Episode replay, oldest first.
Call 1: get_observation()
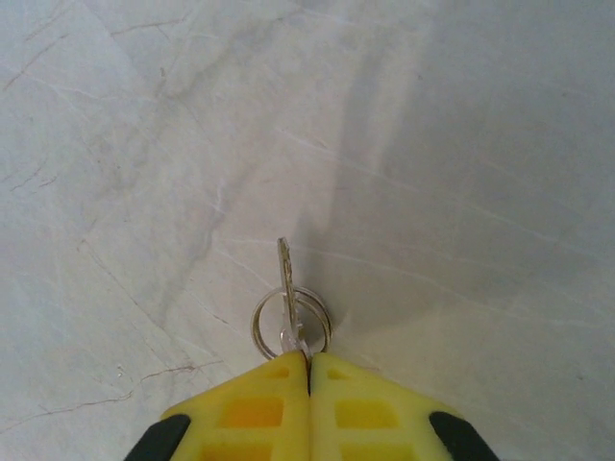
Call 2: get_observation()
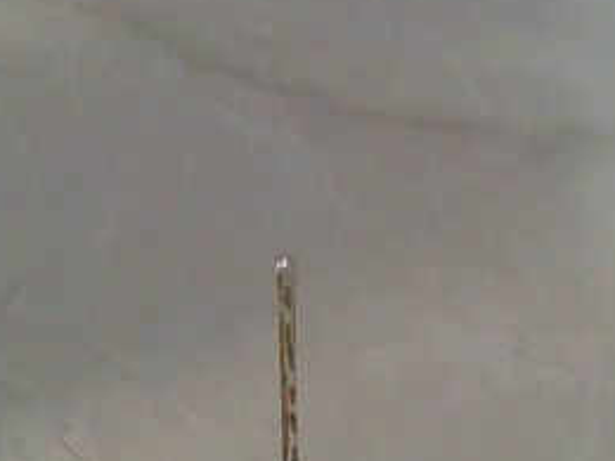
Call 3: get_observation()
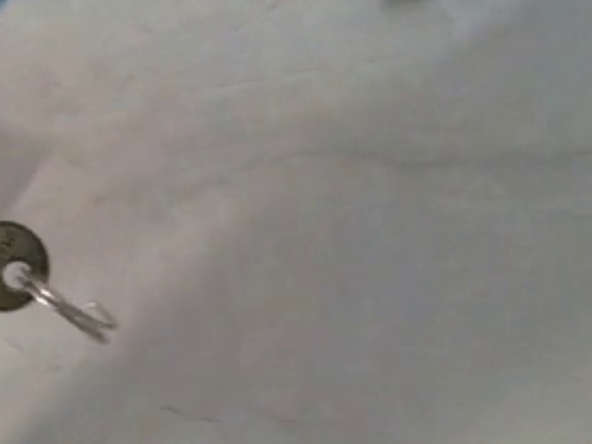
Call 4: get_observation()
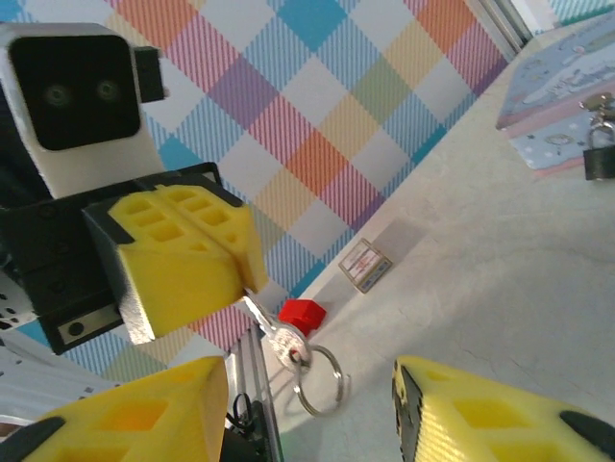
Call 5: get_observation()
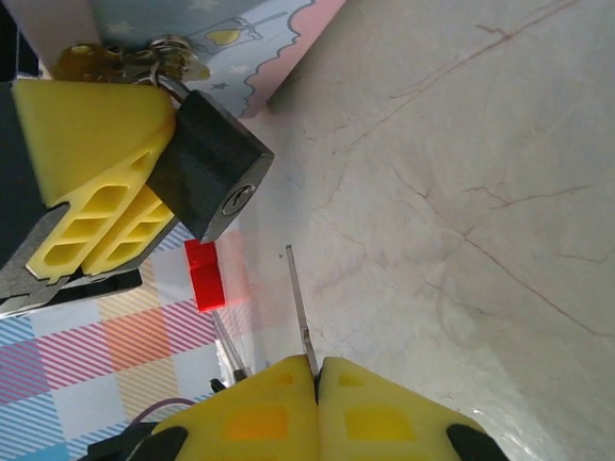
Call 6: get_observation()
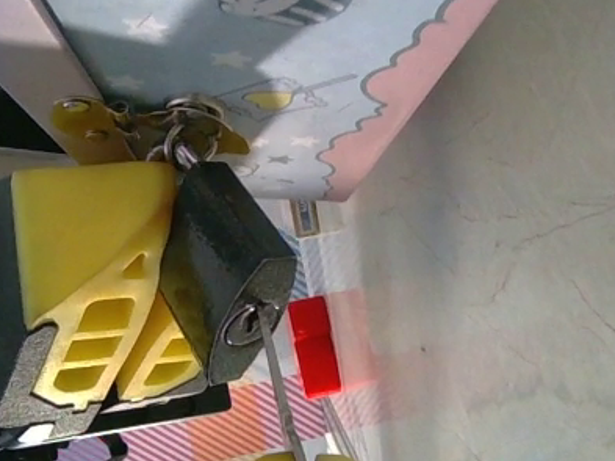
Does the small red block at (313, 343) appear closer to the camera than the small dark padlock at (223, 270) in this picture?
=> No
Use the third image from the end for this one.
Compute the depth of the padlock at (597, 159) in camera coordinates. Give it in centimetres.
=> About 33.3 cm
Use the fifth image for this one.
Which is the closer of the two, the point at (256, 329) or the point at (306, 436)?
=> The point at (306, 436)
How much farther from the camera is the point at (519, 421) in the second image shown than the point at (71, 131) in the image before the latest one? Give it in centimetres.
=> 12.9 cm
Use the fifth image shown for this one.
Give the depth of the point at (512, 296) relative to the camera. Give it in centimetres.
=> About 8.1 cm
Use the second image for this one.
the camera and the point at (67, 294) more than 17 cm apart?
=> Yes
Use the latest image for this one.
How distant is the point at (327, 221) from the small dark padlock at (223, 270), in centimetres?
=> About 32.0 cm
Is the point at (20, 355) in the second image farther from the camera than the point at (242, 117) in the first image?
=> Yes
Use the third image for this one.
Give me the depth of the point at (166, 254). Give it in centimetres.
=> About 36.3 cm
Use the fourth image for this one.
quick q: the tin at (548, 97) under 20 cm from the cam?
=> No
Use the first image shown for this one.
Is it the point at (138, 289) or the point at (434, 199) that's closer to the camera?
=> The point at (434, 199)
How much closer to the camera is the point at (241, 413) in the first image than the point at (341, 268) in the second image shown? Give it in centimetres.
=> 18.1 cm
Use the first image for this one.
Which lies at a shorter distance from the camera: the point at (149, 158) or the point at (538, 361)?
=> The point at (538, 361)
